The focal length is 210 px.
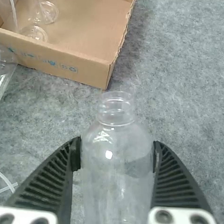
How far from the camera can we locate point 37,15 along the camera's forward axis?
29.3 cm

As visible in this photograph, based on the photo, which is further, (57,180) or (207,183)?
(207,183)

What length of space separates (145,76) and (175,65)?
43 millimetres

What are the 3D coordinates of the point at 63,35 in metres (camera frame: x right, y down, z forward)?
(-0.065, -0.103, 0.283)

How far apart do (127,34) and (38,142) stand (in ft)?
0.595

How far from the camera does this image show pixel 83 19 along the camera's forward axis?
29.6cm

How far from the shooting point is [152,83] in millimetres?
260

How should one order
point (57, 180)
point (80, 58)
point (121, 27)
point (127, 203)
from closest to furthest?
1. point (57, 180)
2. point (127, 203)
3. point (80, 58)
4. point (121, 27)

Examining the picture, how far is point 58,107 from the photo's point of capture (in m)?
0.240

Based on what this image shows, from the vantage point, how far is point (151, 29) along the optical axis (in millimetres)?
293

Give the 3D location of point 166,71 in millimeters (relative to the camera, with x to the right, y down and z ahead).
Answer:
(69, -52, 268)

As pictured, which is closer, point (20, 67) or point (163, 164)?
point (163, 164)

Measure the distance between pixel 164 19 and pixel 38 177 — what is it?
0.285m

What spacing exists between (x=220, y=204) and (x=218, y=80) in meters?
0.146

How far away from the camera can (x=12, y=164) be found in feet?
0.703

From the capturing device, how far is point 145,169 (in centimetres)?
13.4

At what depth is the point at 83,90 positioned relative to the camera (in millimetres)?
251

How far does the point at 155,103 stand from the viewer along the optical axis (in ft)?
0.822

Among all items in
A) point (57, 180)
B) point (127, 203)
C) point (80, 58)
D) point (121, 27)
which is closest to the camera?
point (57, 180)

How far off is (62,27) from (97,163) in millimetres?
222

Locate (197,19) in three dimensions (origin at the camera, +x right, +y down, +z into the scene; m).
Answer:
(0.124, -0.134, 0.306)

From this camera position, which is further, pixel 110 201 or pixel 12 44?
pixel 12 44

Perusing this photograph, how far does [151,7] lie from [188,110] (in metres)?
0.166
